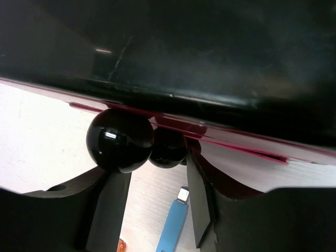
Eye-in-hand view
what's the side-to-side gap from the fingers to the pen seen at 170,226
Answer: right by 1.0 cm
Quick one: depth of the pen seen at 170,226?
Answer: 22.9 cm
